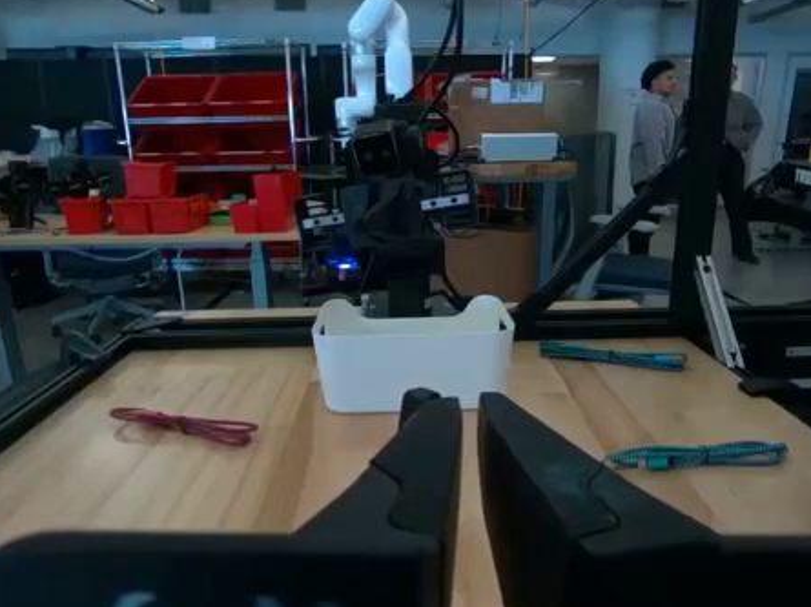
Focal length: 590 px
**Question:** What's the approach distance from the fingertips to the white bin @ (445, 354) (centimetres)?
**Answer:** 41.5

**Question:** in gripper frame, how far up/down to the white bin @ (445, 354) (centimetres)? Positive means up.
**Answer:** -16.1

